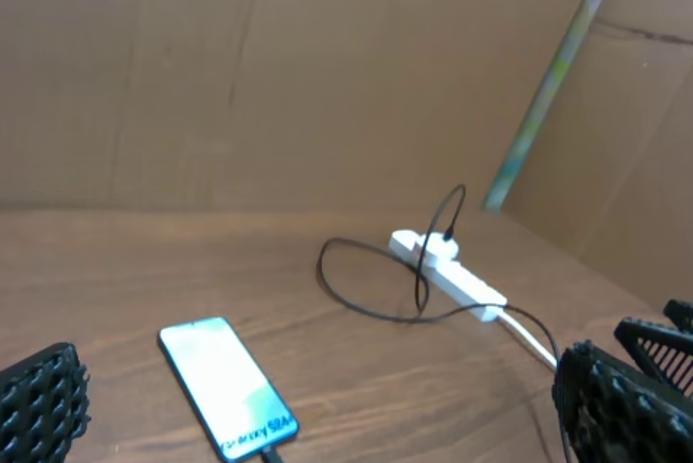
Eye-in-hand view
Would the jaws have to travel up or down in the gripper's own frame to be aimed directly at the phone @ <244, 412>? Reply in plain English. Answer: In gripper coordinates, the vertical direction toward the phone @ <244, 412> is down.
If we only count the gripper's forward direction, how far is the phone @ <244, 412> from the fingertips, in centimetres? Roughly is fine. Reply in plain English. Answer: The forward offset of the phone @ <244, 412> from the gripper's fingertips along the gripper's pointing direction is 22 cm.
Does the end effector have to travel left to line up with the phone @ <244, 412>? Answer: Yep
